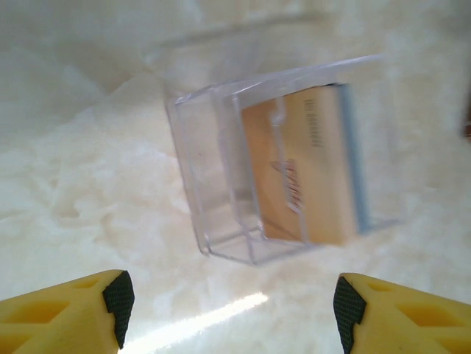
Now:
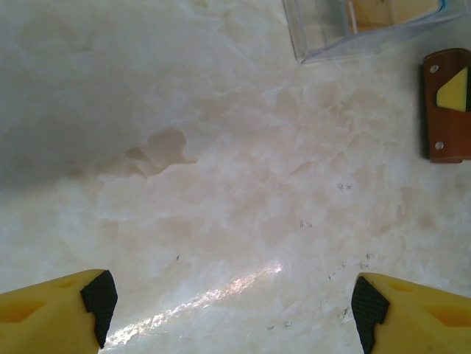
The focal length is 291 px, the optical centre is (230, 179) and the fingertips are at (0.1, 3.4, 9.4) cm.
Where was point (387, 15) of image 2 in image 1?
[298, 227]
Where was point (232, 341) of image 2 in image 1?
out of view
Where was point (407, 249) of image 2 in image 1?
out of view
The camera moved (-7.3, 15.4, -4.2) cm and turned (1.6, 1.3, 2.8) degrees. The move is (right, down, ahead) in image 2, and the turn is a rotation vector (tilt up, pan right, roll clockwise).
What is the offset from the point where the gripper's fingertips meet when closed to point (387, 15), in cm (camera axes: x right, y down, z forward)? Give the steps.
In image 1: (298, 227)
Lens distortion: small
Without the rotation = (298, 227) rotated by (-1.6, -1.3, -2.8) degrees = (294, 232)
Parallax in y = 232 - 15 = 217 px
Pixels from centre = 232 - 179 = 53 px
Depth = (focal length · move down - pixels from centre · move ahead) / parallax = (291 · 15.4 - 53 · (-4.2)) / 217 = (4481.4 - (-222.6)) / 217 = 4704 / 217 = 21.7 cm
Right of the camera ≈ 11.9 cm
Down from the camera ≈ -12.4 cm
From the fingertips = (right, down, depth) - fingertips = (11.9, -12.4, 21.7) - (0.1, 3.4, 9.4) = (11.8, -15.8, 12.3) cm
Between the fingers? no
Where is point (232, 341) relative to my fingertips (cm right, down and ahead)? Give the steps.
In image 1: out of view, so can't triangulate
Depth by eye ≈ 21.3 cm
Right of the camera = (x - centre x) · depth / focal length = (232 - 230) · 21.3 / 291 = 0.1 cm
Down from the camera = (y - centre y) · depth / focal length = (341 - 179) · 21.3 / 291 = 11.9 cm
From the fingertips = (right, down, depth) - fingertips = (0.1, 11.9, 21.3) - (0.1, 3.4, 9.4) = (0.0, 8.5, 11.9) cm
Between the fingers? no
